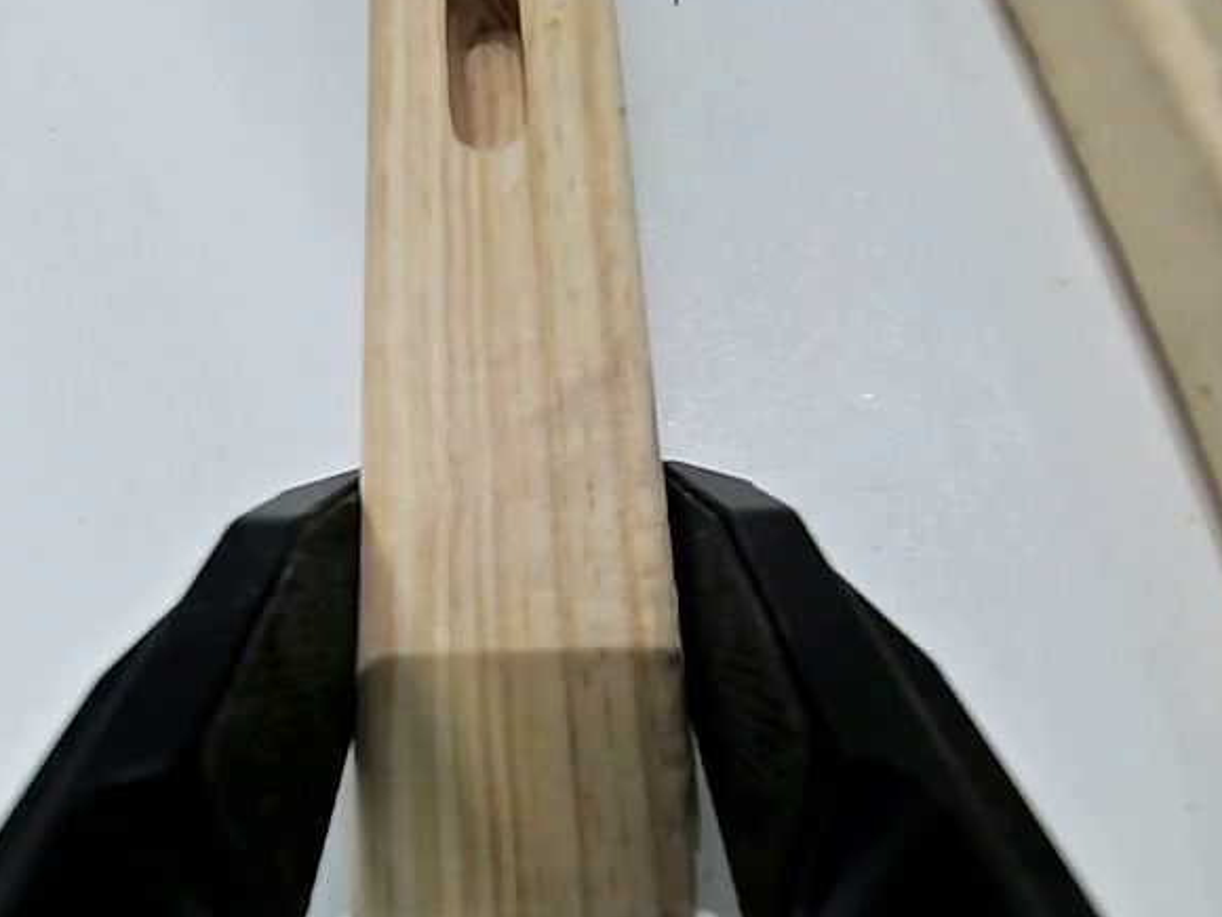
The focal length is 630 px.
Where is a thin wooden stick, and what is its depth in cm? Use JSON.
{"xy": [521, 734], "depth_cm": 7.4}
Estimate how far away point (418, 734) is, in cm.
7.5
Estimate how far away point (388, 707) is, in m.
0.077
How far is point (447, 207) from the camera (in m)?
0.095
